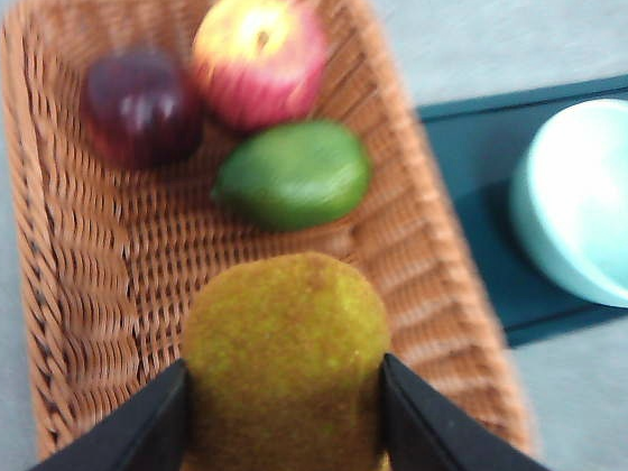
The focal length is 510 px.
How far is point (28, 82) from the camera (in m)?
0.248
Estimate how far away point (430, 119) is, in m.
0.343
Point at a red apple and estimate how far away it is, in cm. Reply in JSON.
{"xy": [259, 55], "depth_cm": 24.9}
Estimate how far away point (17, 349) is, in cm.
26.2
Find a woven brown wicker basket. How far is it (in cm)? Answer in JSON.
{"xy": [65, 315], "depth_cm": 21.9}
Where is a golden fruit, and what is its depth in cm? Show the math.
Position in the image: (287, 384)
Edges: (192, 384), (377, 386)
Apparent span = √((377 − 192)² + (386 − 384)²) = 185 px
Real span ≈ 3.9 cm
Depth = focal length × real span ÷ apparent span = 510 × 3.9 ÷ 185 = 10.8 cm
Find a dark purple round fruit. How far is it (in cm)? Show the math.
Position in the image: (141, 104)
Edges: (129, 51), (152, 166)
Apparent span = √((152 − 129)² + (166 − 51)²) = 117 px
Real span ≈ 5.7 cm
Depth = focal length × real span ÷ apparent span = 510 × 5.7 ÷ 117 = 24.8 cm
